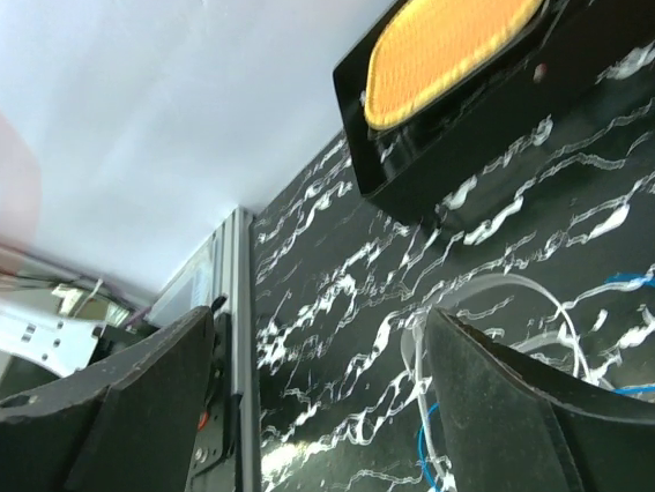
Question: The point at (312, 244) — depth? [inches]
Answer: About 20.9 inches.

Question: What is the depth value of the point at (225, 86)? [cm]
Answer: 60.9 centimeters or so.

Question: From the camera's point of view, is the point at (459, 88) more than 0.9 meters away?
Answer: no

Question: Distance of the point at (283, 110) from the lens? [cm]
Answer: The camera is 63.9 centimeters from the point at (283, 110).

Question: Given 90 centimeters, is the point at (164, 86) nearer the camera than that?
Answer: yes

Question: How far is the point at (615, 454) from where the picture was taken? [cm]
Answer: It's 5.3 centimeters away.

